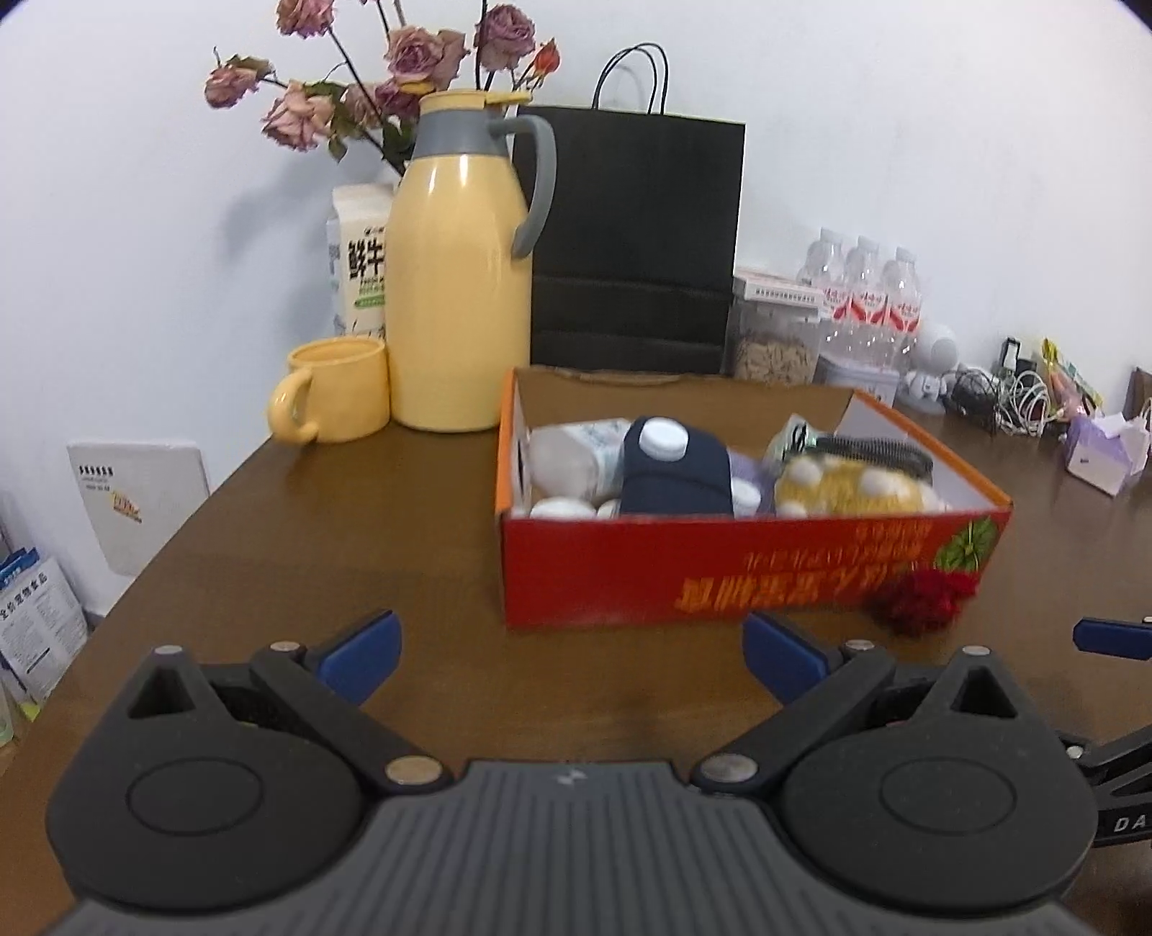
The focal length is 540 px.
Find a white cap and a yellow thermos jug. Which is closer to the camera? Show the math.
White cap: pixel (664, 439), depth ~ 32.4 cm
Yellow thermos jug: pixel (461, 289), depth ~ 42.6 cm
Compare the depths: 32.4 < 42.6
Closer to the camera: white cap
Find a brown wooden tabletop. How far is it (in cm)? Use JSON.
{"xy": [346, 533], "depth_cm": 33.5}
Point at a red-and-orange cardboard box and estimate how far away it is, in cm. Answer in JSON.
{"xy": [749, 569], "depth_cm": 25.8}
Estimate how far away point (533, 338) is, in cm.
59.1
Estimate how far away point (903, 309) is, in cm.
61.9
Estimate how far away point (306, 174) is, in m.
0.583
